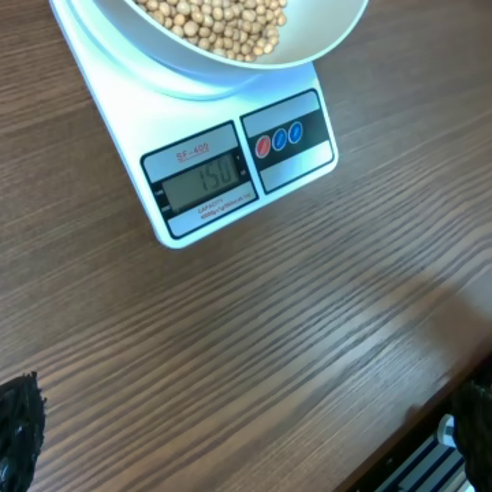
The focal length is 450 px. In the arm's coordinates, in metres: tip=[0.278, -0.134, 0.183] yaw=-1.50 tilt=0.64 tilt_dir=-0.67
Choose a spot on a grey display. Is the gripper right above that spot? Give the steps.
Grey display: pixel (196, 185)
Spot straight below the gripper: (113, 301)
Offset right in the image: about 0.046 m
Offset up in the image: about 0.073 m
Image right, in the arm's axes = (cos(yaw), sin(yaw)) = (cos(-1.50), sin(-1.50)) = (0.071, -0.997)
Image up, in the arm's axes = (-sin(yaw), cos(yaw)) = (0.997, 0.071)
Move = offset right * image right + offset up * image up = 0.046 * (0.071, -0.997) + 0.073 * (0.997, 0.071) = (0.076, -0.041) m
New position = tip + move = (0.278, -0.134) + (0.076, -0.041) = (0.354, -0.175) m
Length of the move = sqrt(0.076^2 + (-0.041)^2) = 0.086 m
Lined up (within 0.02 m)? 0.086 >= 0.02, so no
